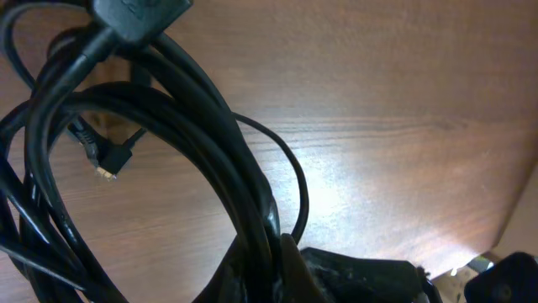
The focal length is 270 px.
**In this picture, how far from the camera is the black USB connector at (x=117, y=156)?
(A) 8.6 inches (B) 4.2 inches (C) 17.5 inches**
A

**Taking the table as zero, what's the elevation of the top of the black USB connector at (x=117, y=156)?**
0.7 inches

